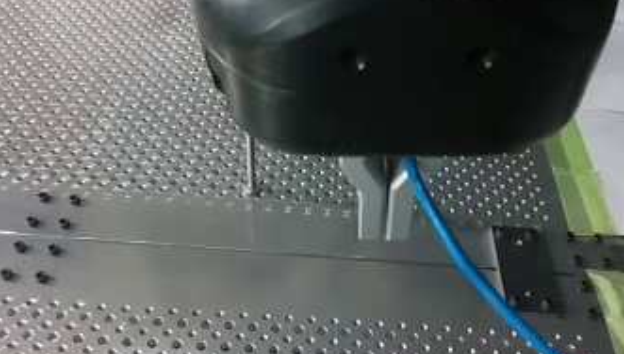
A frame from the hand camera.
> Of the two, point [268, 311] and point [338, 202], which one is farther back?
point [338, 202]
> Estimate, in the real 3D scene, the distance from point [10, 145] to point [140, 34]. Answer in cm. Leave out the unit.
23.4
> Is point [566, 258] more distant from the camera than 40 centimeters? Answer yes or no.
Yes
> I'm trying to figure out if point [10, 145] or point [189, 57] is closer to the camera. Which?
point [10, 145]
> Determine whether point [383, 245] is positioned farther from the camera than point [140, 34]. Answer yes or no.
No
